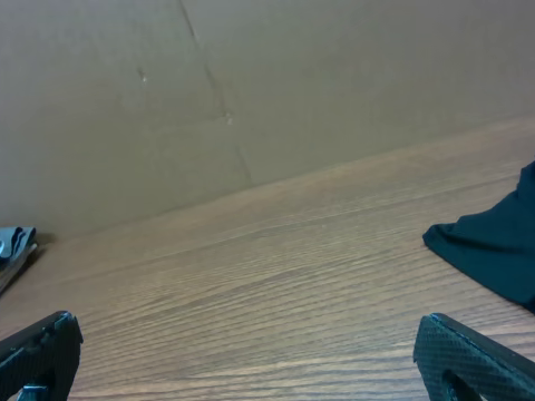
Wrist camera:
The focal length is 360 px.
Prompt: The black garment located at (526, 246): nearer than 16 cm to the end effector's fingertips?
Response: nope

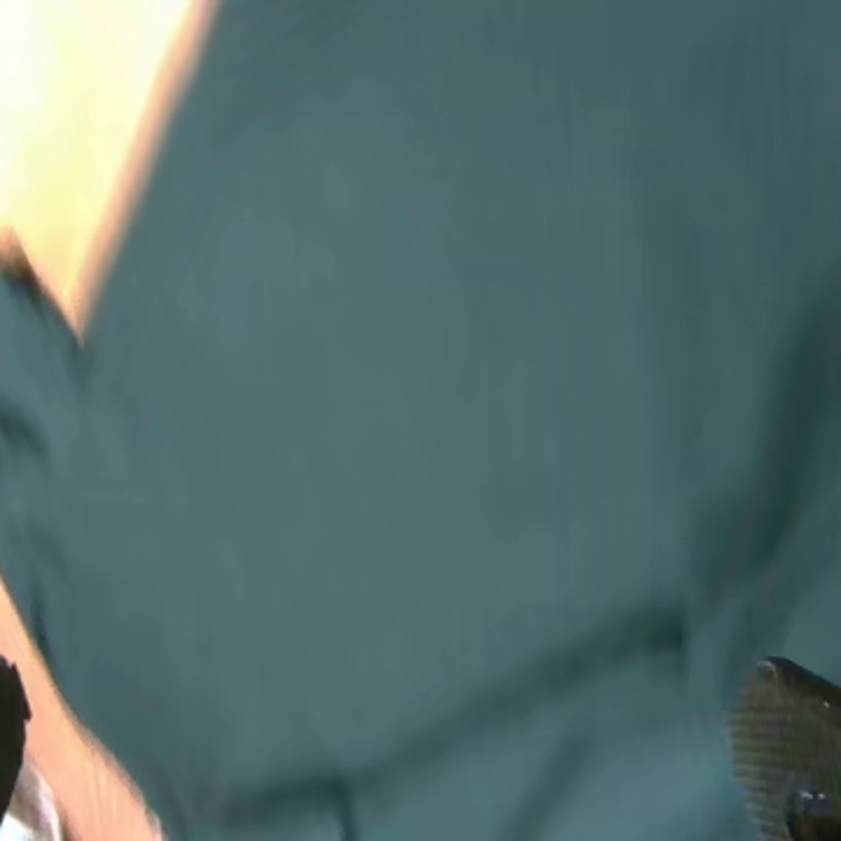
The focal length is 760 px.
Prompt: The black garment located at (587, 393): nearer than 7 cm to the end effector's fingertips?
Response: nope

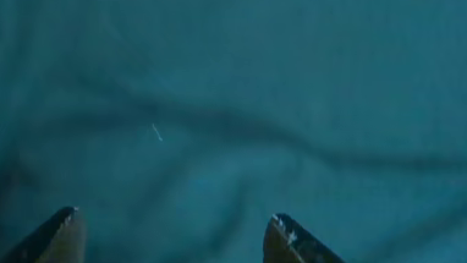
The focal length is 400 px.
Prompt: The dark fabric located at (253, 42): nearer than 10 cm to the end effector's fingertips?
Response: nope

